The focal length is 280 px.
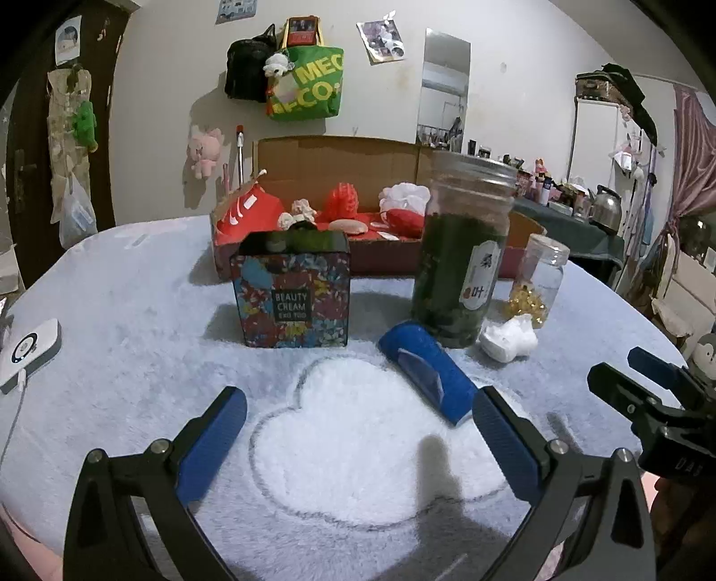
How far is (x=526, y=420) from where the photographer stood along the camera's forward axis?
75 millimetres

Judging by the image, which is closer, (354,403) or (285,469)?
(285,469)

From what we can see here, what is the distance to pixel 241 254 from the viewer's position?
0.137 m

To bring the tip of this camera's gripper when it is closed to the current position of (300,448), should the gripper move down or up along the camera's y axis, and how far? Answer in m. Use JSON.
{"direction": "down", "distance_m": 0.029}

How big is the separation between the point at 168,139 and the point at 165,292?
1402mm

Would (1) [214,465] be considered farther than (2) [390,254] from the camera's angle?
No

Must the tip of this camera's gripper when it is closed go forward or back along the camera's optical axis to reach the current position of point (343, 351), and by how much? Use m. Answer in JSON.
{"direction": "forward", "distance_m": 0.042}

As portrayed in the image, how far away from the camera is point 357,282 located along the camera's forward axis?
0.245m

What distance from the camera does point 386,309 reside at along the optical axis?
0.216 metres

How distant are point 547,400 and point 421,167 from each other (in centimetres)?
43.9

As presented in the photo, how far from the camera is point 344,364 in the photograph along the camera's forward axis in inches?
6.40

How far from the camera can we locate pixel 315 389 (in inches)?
5.69

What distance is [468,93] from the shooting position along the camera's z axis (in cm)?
110.9

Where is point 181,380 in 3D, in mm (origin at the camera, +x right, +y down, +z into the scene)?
(-105, 41, 134)

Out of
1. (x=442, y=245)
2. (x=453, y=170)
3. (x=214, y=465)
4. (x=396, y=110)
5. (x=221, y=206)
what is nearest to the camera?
(x=214, y=465)

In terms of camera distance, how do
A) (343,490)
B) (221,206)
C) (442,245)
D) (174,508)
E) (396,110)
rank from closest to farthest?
(174,508) < (343,490) < (442,245) < (221,206) < (396,110)

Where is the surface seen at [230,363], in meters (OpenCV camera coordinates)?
(-0.078, 0.032, 0.152)

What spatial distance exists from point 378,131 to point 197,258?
129.4cm

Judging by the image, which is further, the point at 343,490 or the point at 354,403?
the point at 354,403

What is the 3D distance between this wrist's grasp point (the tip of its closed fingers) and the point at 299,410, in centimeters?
3.4

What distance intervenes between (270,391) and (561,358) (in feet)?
0.707

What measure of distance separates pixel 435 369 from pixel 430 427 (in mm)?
33

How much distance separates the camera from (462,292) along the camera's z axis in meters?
0.161

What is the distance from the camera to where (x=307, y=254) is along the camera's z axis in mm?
141

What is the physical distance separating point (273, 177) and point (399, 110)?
1152mm

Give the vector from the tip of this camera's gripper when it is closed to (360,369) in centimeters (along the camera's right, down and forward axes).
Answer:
(0.1, 0.0, 3.0)

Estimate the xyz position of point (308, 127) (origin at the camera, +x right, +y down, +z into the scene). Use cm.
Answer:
(-25.0, -90.3, 112.0)
